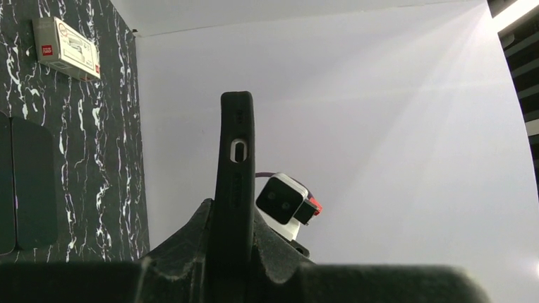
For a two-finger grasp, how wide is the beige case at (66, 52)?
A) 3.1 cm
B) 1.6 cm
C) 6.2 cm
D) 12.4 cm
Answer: C) 6.2 cm
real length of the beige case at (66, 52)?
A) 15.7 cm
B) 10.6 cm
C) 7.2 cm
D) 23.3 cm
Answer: B) 10.6 cm
